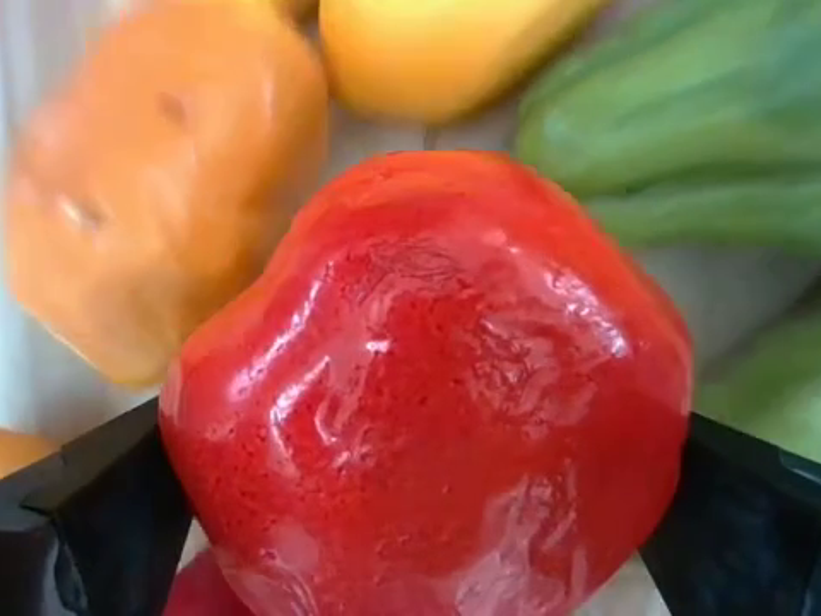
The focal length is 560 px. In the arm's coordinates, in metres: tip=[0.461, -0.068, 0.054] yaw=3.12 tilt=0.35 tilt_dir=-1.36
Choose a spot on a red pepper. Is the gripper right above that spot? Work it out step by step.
Red pepper: pixel (431, 377)
Spot straight below the gripper: (402, 410)
Error right in the image ≈ 0.004 m
Error up in the image ≈ 0.012 m
Image right, in the arm's axes = (cos(yaw), sin(yaw)) = (cos(3.12), sin(3.12)) = (-1.000, 0.022)
Image up, in the arm's axes = (-sin(yaw), cos(yaw)) = (-0.022, -1.000)
Move = error right × image right + error up × image up = 0.004 × (-1.000, 0.022) + 0.012 × (-0.022, -1.000) = (-0.004, -0.012) m
New position = tip + move = (0.461, -0.068) + (-0.004, -0.012) = (0.457, -0.080) m
Distance to move = √((-0.004)² + (-0.012)²) = 0.013 m
Lined up (within 0.02 m)? 0.013 < 0.02, so yes
